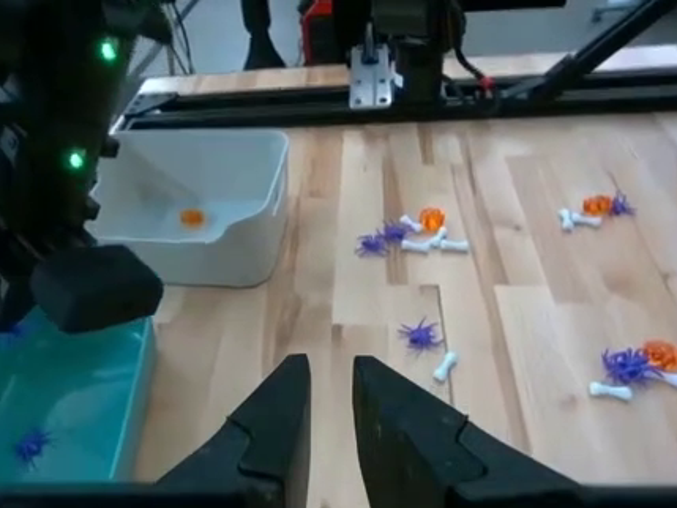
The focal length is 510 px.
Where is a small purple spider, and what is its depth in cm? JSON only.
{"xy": [625, 363], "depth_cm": 35.0}
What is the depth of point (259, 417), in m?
0.08
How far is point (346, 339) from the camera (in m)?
0.40
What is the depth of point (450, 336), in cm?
38.9
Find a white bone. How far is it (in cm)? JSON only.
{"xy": [602, 388], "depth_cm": 34.0}
